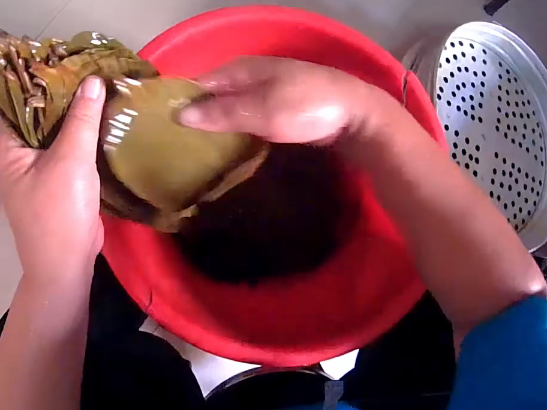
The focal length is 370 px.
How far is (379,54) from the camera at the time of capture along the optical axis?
377 millimetres

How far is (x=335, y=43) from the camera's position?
374 millimetres

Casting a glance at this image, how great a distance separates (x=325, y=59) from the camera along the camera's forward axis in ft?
1.240

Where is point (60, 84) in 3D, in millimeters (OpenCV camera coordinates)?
(-106, -68, 163)

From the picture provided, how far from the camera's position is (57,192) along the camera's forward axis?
165 mm

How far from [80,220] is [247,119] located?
111mm

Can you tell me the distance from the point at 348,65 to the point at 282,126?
208 mm

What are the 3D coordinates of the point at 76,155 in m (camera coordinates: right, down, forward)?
(-0.099, -0.029, 0.170)

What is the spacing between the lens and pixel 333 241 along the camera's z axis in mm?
585

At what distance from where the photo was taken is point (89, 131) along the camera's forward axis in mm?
178

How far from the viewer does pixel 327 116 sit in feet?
0.742

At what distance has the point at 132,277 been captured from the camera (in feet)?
1.116

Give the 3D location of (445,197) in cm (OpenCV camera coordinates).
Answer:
(12.1, -1.0, 23.9)

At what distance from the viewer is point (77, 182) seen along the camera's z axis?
172 millimetres
